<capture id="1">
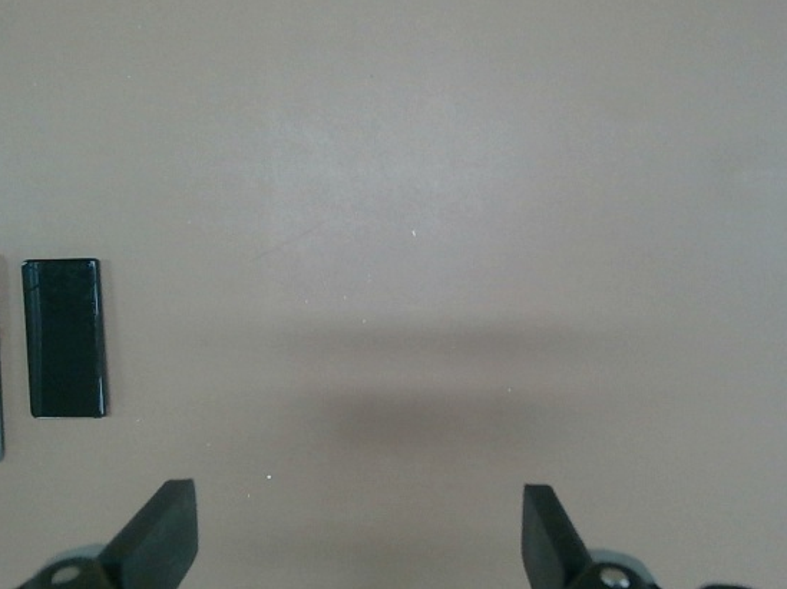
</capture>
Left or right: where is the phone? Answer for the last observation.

Left

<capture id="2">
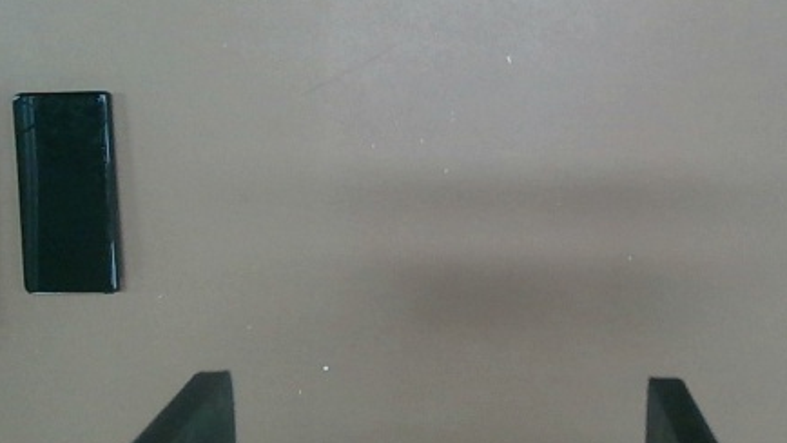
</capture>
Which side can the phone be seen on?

Left

